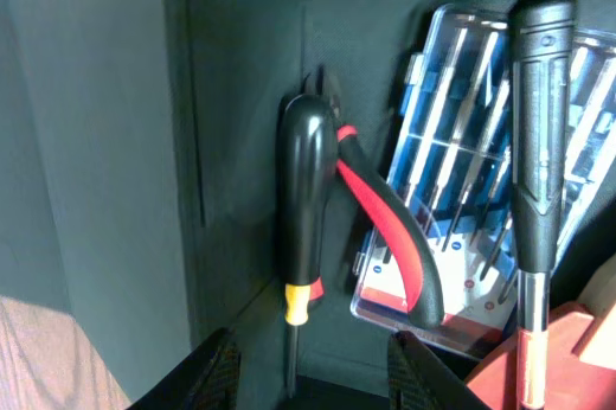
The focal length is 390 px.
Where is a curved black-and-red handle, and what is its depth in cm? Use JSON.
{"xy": [387, 212], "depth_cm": 13.8}
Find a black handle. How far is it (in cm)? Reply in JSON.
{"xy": [306, 149], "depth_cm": 14.3}
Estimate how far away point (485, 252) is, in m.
0.16
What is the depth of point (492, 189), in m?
0.15
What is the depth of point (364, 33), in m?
0.15
